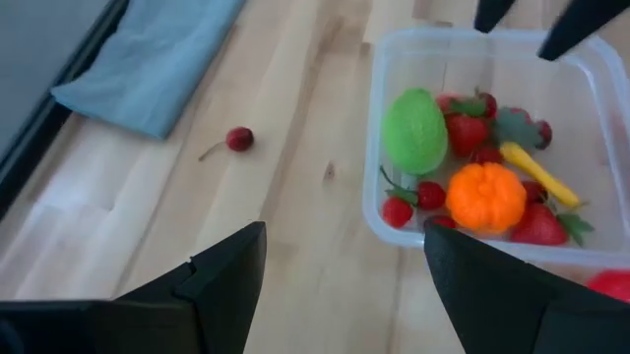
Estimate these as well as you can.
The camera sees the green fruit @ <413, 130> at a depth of 23 centimetres.
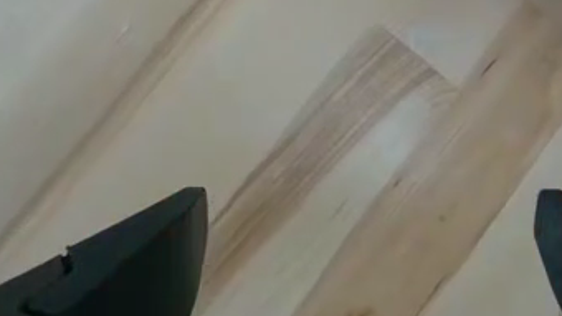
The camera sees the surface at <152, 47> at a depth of 20 centimetres.
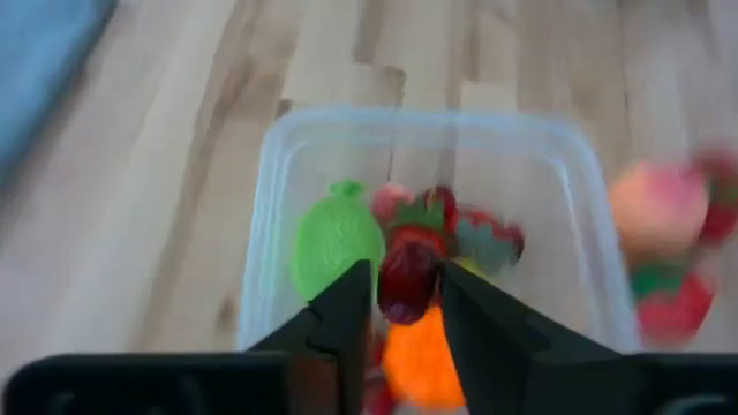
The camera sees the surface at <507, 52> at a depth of 30 centimetres.
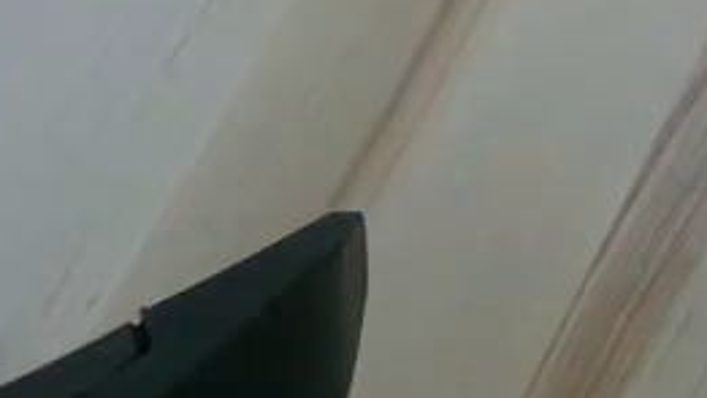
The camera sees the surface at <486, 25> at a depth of 19 centimetres.
